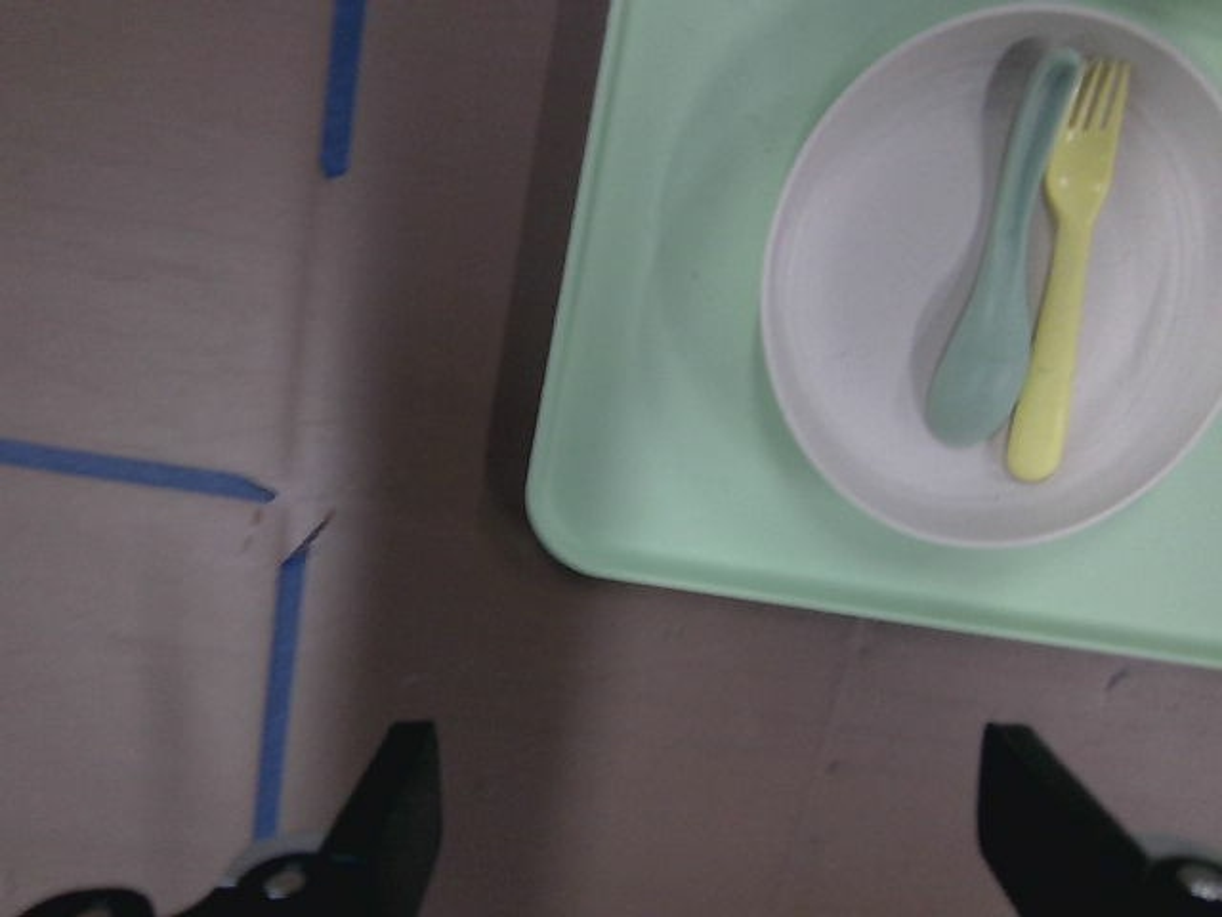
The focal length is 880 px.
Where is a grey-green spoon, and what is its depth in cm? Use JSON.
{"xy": [982, 371], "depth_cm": 36.1}
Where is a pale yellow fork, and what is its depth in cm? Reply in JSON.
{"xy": [1075, 180], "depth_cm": 34.1}
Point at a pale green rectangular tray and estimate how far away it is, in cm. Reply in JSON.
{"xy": [673, 478], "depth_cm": 36.1}
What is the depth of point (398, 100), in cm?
31.8
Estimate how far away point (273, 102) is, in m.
0.313
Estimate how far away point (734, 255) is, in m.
0.343
